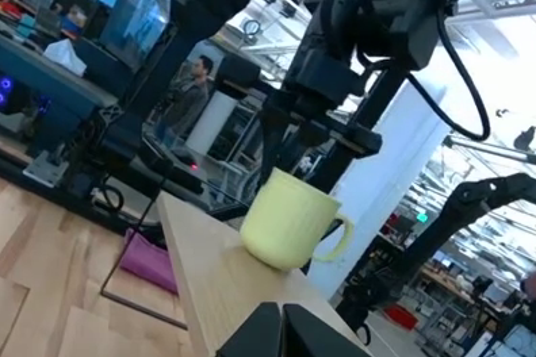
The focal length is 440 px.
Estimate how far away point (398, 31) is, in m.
0.399
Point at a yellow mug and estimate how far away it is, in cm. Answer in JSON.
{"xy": [290, 218], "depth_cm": 44.2}
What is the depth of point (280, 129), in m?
0.450
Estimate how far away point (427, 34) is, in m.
0.415
